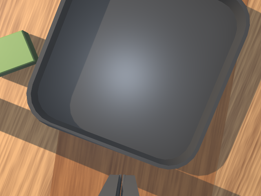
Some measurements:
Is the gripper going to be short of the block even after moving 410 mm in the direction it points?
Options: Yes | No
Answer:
No
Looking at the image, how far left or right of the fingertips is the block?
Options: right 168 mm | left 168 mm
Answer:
left 168 mm
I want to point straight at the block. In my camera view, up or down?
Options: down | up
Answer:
up
